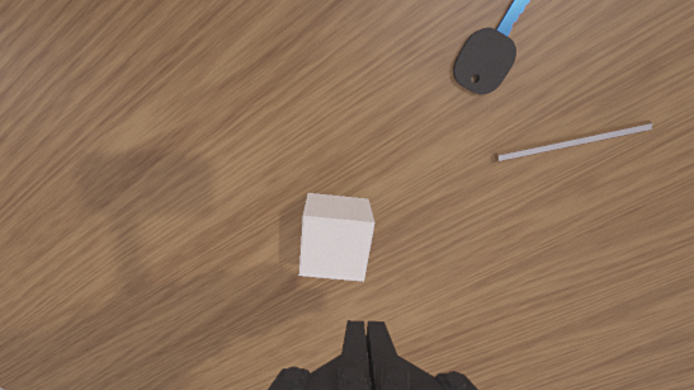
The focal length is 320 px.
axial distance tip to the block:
6.0 cm
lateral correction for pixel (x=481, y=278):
8.5 cm to the right
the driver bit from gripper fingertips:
15.1 cm
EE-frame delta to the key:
6.0 cm to the right, 9.0 cm up, 8.9 cm forward
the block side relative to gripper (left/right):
Left
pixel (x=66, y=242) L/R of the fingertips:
Left
